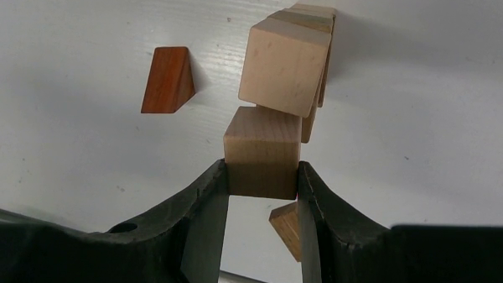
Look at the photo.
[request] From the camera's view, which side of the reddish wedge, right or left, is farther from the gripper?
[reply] Left
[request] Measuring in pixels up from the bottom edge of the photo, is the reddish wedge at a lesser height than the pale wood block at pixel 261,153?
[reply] No
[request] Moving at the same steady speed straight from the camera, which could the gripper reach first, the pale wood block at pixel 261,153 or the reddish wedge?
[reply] The pale wood block
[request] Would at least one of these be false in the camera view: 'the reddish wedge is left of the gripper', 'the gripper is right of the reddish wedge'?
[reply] No
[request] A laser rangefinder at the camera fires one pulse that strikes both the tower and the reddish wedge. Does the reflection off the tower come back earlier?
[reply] Yes
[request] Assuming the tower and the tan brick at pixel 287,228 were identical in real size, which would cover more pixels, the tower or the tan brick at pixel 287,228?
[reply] The tower
